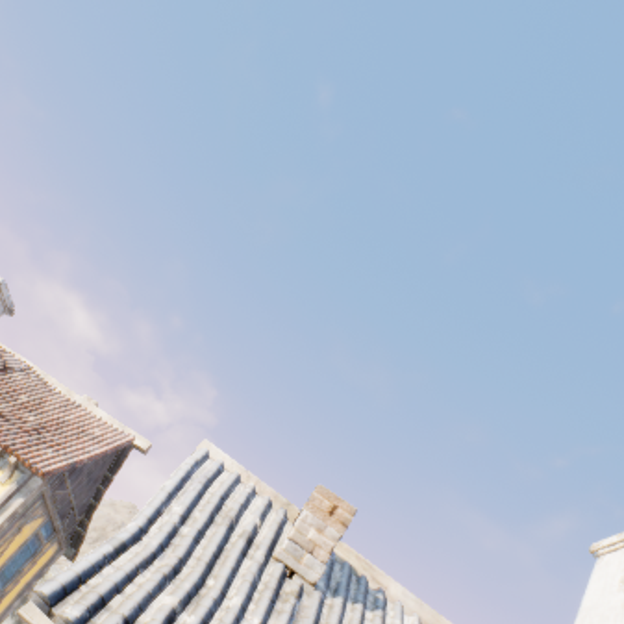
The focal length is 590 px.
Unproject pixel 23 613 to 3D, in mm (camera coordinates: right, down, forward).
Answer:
(-1981, 2082, 3655)

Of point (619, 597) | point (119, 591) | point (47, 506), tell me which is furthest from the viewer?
point (47, 506)

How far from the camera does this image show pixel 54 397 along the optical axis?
15386 millimetres

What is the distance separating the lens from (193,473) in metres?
6.73

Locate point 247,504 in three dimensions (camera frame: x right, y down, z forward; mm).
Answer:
(-806, 2329, 6850)

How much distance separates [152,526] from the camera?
5369 mm

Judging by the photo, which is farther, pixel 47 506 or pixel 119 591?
pixel 47 506

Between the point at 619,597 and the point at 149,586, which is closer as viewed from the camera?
the point at 149,586

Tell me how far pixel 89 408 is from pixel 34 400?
154 centimetres

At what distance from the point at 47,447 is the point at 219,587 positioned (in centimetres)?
937

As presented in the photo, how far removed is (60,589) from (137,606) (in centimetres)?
64

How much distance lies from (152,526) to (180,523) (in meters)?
0.37

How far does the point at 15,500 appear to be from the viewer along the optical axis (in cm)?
1165

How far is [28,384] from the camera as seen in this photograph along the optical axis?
15.4 meters

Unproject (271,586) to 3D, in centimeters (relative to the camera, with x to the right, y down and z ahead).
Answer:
(-43, 275, 568)

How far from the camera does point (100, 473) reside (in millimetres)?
14971

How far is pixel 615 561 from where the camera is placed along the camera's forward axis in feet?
26.4

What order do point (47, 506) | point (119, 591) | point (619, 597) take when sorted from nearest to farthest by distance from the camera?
point (119, 591), point (619, 597), point (47, 506)

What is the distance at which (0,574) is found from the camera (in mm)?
12199

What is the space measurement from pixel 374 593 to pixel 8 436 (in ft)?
30.8

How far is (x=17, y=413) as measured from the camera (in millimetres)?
13770

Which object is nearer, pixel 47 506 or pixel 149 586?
pixel 149 586

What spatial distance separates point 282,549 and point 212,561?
107cm
